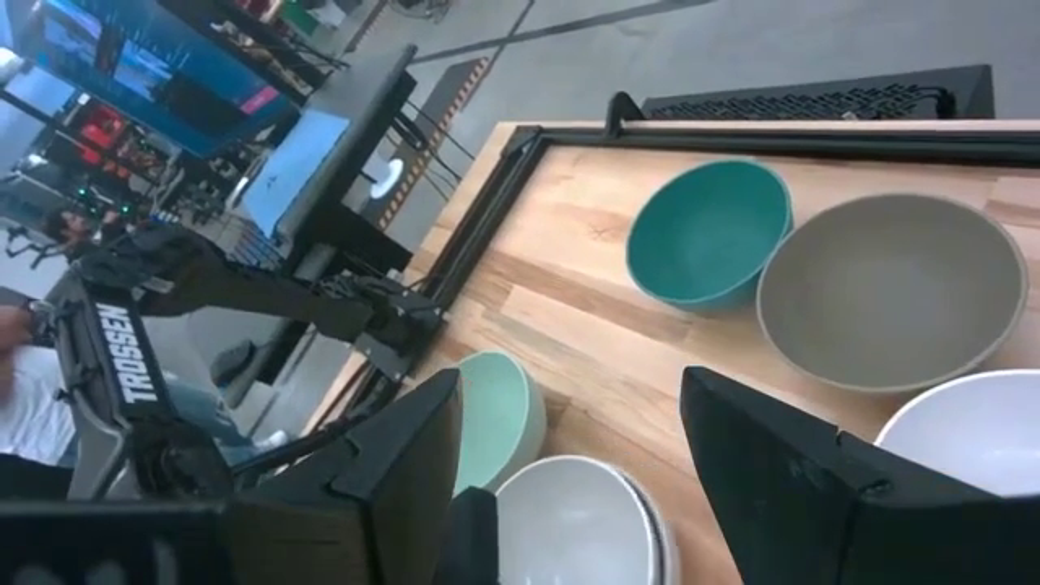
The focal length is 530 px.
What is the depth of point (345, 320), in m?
0.68
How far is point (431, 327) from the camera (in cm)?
76.0
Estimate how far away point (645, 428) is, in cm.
48.9
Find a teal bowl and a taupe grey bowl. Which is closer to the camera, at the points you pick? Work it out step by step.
Teal bowl: at (712, 221), depth ≈ 51.8 cm
Taupe grey bowl: at (894, 286), depth ≈ 38.1 cm
Comparison: 38.1 < 51.8
Closer to the camera: taupe grey bowl
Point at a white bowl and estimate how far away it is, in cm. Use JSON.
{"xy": [962, 429], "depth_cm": 30.3}
